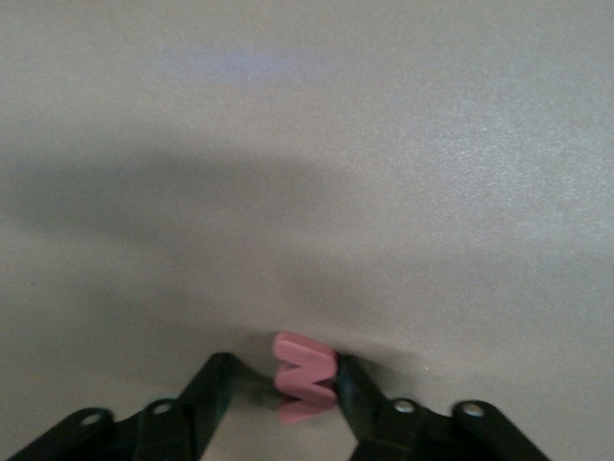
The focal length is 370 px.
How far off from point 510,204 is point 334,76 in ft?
0.264

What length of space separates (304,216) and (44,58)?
11.6 cm

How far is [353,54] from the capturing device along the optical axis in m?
0.133

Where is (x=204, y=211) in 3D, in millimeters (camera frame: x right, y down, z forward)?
(-41, -8, 145)

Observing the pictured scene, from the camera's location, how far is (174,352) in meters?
0.156

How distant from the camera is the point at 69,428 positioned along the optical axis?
0.335 feet

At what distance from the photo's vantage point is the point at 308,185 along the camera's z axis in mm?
141

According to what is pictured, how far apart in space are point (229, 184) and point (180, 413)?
0.080 meters

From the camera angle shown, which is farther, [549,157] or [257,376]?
[257,376]

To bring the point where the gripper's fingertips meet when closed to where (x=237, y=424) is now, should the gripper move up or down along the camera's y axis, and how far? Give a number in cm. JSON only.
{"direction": "down", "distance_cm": 2.3}

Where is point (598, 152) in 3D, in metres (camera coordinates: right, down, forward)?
(0.104, -0.029, 0.133)

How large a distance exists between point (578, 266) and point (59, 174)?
0.205 m

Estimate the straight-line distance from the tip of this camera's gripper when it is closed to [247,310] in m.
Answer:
0.034

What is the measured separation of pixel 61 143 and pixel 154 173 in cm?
3.9

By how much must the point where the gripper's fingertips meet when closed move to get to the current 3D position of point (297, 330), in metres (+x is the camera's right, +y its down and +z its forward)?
(0.006, -0.020, -0.013)

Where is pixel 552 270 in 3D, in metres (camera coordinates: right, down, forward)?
(0.093, 0.015, 0.140)

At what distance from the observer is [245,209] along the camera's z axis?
0.473 feet

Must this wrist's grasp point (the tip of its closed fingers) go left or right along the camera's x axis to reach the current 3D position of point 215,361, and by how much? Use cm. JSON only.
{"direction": "left", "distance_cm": 2.6}

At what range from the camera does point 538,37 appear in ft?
0.421

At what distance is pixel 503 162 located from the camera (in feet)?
0.444

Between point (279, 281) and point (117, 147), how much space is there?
0.270ft

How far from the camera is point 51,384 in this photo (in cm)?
16.2

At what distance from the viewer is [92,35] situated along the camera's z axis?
5.43 inches
